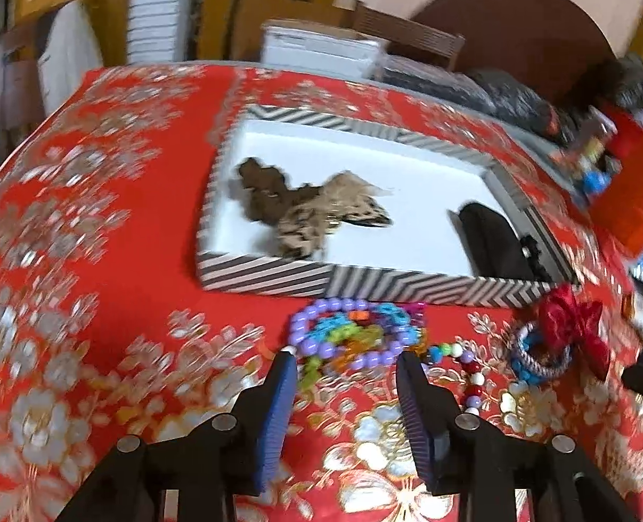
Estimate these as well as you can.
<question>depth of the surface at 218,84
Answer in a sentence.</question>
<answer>The surface at 218,84 lies at roughly 45.7 cm from the camera.</answer>
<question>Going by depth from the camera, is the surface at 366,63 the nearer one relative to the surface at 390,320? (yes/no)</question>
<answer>no</answer>
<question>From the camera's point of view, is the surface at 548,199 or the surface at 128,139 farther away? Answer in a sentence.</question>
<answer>Of the surface at 128,139 and the surface at 548,199, the more distant from the viewpoint is the surface at 548,199.</answer>
